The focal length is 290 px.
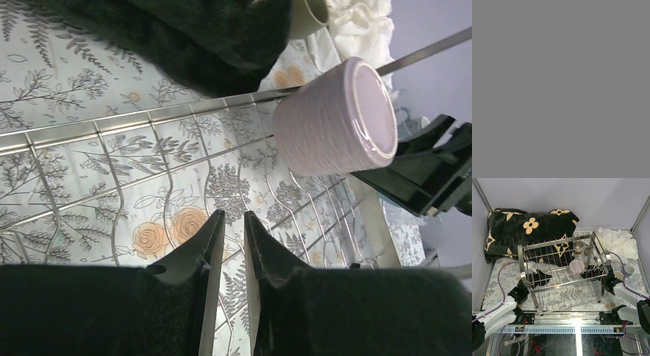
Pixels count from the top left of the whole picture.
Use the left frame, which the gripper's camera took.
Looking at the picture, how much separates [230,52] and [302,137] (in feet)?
0.319

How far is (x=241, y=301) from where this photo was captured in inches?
11.35

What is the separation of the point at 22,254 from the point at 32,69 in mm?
128

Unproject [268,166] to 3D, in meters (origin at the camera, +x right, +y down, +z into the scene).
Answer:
(0.038, -0.020, 0.350)

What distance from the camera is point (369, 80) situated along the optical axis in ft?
0.841

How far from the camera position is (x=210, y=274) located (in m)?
0.092

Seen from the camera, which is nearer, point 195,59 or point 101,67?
point 101,67

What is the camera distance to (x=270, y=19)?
22.1cm

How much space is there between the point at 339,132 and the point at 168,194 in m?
0.155

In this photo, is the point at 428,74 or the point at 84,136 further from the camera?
the point at 428,74

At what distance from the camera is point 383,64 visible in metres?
0.519

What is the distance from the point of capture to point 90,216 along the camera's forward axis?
21.1cm

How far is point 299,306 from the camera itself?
33mm

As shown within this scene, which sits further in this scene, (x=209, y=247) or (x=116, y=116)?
(x=116, y=116)

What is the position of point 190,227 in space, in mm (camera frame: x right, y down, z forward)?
(-43, 41, 265)

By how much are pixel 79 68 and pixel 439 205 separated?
352 millimetres

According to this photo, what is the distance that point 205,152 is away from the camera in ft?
0.955
